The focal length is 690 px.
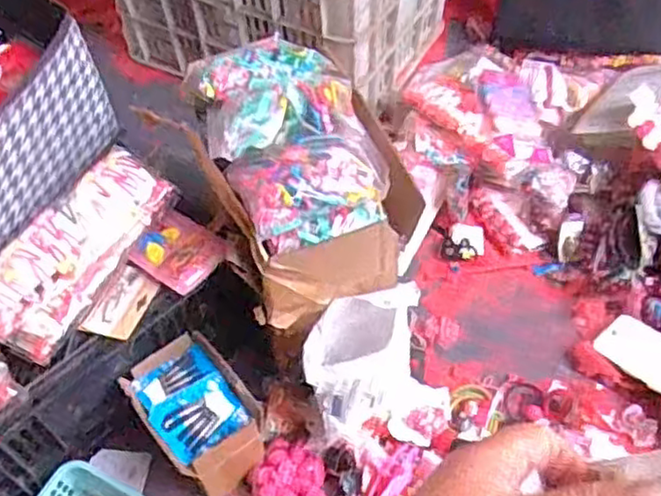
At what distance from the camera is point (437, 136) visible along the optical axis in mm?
983

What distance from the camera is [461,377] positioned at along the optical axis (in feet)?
2.837

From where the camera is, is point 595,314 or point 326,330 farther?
point 595,314

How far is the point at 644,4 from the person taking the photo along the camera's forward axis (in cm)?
110.8

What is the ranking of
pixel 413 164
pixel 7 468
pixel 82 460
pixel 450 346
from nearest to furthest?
pixel 7 468 → pixel 82 460 → pixel 450 346 → pixel 413 164

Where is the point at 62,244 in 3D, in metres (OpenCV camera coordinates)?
(-0.264, -0.003, 0.668)

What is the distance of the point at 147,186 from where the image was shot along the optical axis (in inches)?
27.77

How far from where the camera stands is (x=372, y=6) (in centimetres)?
95.7

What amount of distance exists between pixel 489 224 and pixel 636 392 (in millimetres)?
293

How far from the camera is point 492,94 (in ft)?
3.238

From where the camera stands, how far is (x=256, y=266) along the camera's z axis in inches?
26.12

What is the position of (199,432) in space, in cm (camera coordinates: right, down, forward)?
(-13.6, 19.0, 70.7)

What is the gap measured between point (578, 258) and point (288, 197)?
467 mm

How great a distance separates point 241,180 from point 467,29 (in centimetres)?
75.6

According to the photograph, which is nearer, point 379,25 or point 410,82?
point 379,25

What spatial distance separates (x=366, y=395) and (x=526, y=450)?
408mm

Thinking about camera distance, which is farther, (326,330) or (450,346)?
(450,346)

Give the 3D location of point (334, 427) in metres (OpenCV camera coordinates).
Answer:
(0.004, 0.192, 0.737)

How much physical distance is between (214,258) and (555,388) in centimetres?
43.9

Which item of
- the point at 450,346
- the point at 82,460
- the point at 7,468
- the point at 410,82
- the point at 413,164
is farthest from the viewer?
the point at 410,82

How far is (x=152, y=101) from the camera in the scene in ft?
3.798

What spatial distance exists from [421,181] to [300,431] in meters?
0.387

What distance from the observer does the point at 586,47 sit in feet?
3.885
